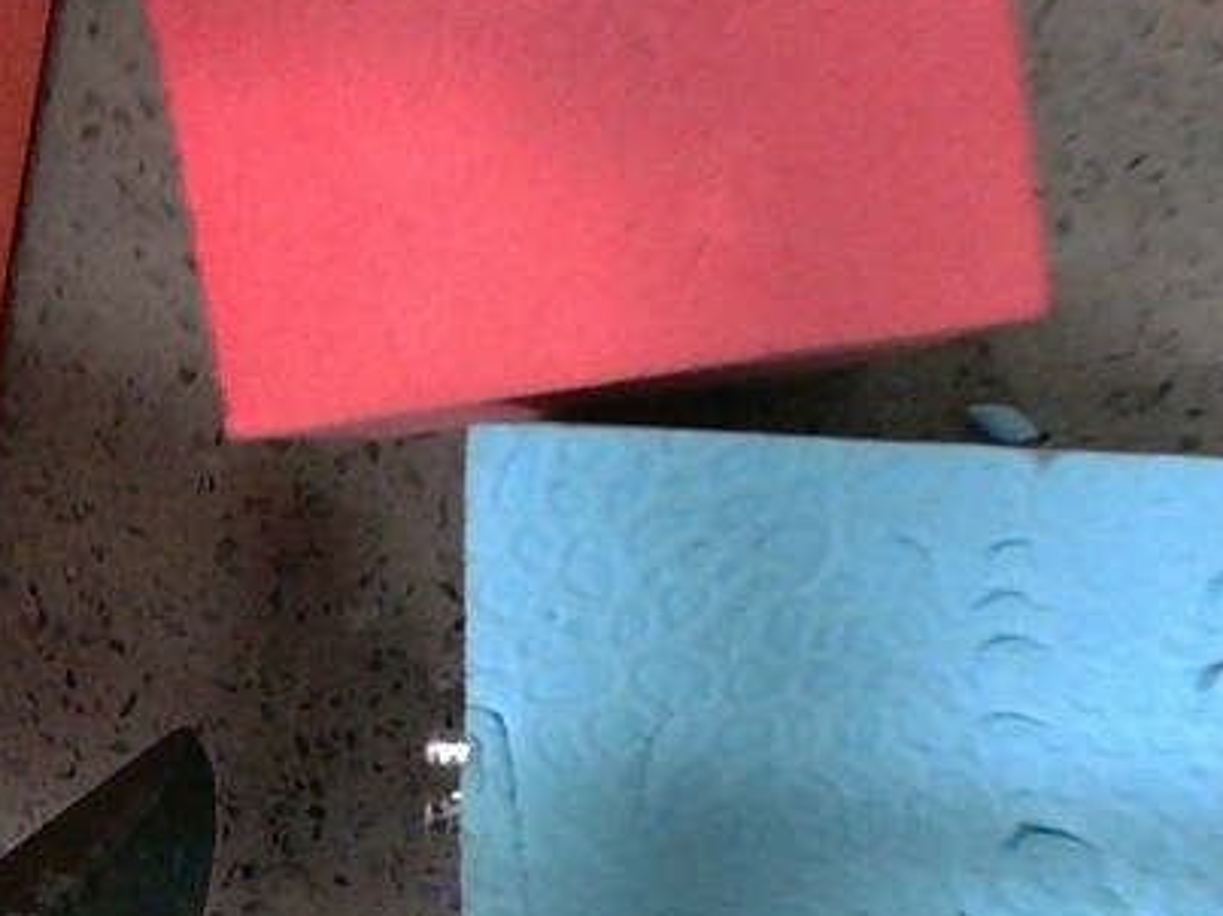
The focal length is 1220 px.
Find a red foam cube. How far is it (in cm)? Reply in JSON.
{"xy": [556, 104], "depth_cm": 7.9}
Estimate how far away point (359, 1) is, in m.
0.079
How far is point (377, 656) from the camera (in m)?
0.143
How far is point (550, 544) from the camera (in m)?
0.080
